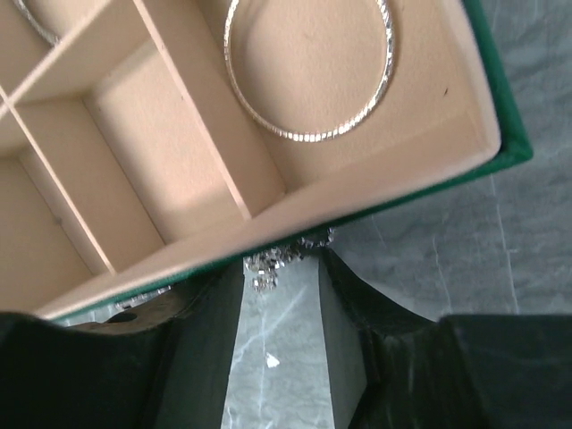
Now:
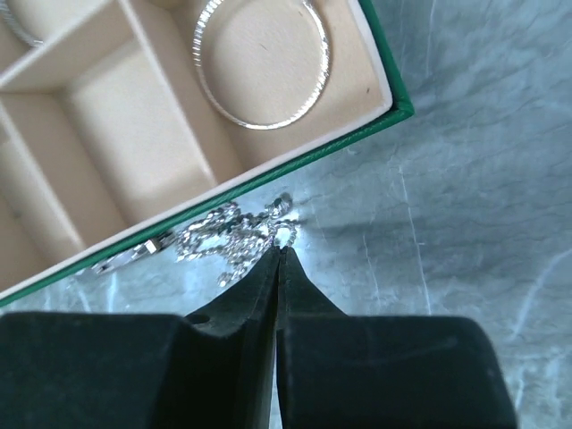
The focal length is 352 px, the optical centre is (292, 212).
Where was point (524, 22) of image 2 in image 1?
out of view
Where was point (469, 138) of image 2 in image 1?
out of view
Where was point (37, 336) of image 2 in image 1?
on the gripper
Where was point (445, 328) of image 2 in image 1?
on the gripper
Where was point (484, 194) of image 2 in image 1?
out of view
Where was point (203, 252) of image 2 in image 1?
hidden
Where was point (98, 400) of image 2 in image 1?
on the gripper
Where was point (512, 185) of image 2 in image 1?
out of view
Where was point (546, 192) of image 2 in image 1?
out of view
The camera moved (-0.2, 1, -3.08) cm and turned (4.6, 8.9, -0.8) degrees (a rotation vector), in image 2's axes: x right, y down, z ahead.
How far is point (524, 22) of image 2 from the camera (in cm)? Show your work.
Match in image 1: out of view, so can't triangulate
Depth ≈ 12.9 cm
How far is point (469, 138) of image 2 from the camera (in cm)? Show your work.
Match in image 1: out of view, so can't triangulate
Depth ≈ 14.4 cm
